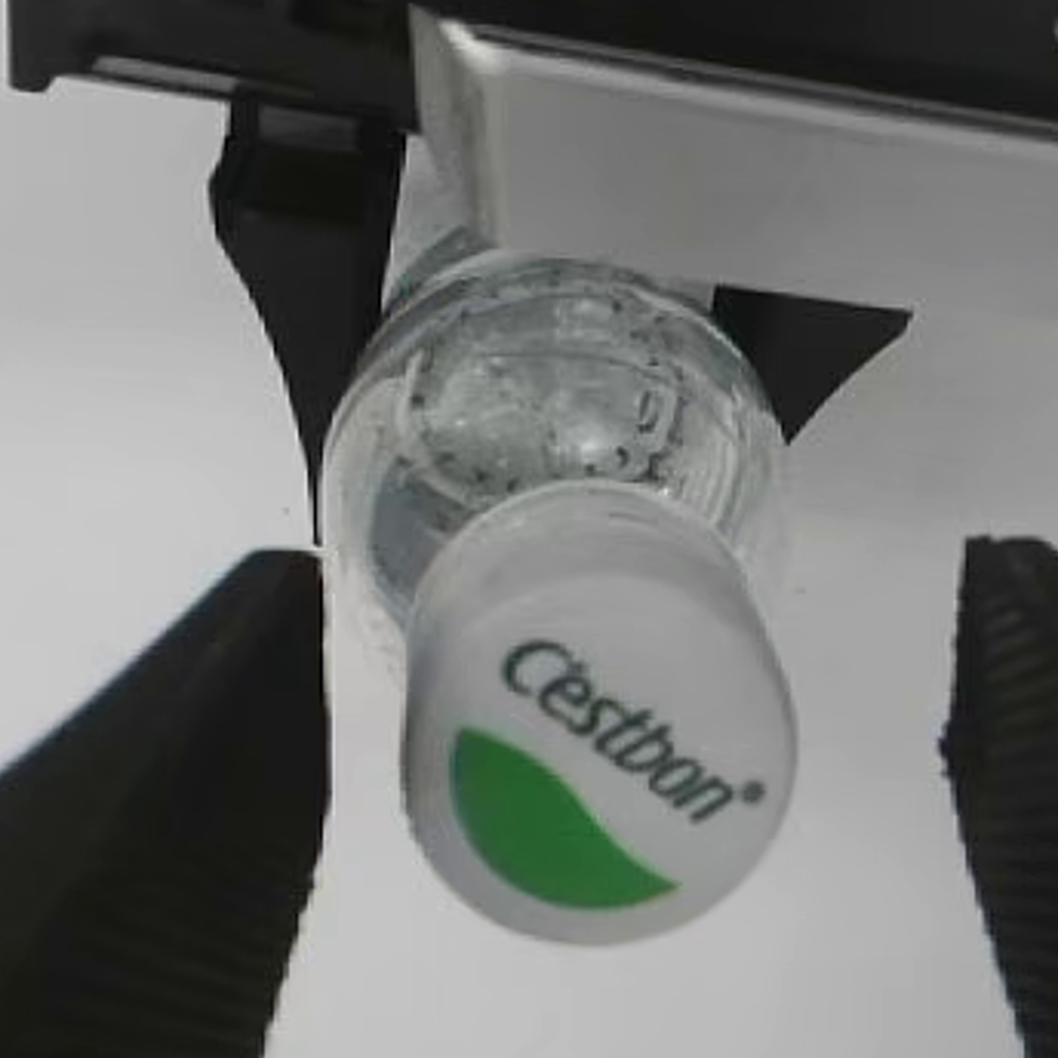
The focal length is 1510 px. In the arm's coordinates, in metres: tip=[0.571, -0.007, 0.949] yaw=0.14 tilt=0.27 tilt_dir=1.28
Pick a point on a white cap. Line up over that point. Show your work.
White cap: pixel (595, 751)
Going straight down, the gripper lands at: (652, 655)
Offset right in the image ~ -0.006 m
Offset up in the image ~ -0.004 m
Image right, in the arm's axes = (cos(yaw), sin(yaw)) = (cos(0.14), sin(0.14)) = (0.990, 0.140)
Image up, in the arm's axes = (-sin(yaw), cos(yaw)) = (-0.140, 0.990)
Move = offset right * image right + offset up * image up = -0.006 * (0.990, 0.140) + (-0.004) * (-0.140, 0.990) = (-0.005, -0.005) m
New position = tip + move = (0.571, -0.007) + (-0.005, -0.005) = (0.566, -0.012) m
Distance to move = sqrt((-0.005)**2 + (-0.005)**2) = 0.007 m
Lined up to begin with (within 0.02 m)? 0.007 < 0.02, so yes
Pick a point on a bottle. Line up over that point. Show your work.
Bottle: pixel (548, 416)
Going straight down, the gripper lands at: (652, 655)
Offset right in the image ~ -0.004 m
Offset up in the image ~ 0.007 m
Image right, in the arm's axes = (cos(yaw), sin(yaw)) = (cos(0.14), sin(0.14)) = (0.990, 0.140)
Image up, in the arm's axes = (-sin(yaw), cos(yaw)) = (-0.140, 0.990)
Move = offset right * image right + offset up * image up = -0.004 * (0.990, 0.140) + 0.007 * (-0.140, 0.990) = (-0.005, 0.006) m
New position = tip + move = (0.571, -0.007) + (-0.005, 0.006) = (0.566, -0.001) m
Distance to move = sqrt((-0.005)**2 + 0.006**2) = 0.008 m
Lined up to begin with (within 0.02 m)? 0.008 < 0.02, so yes
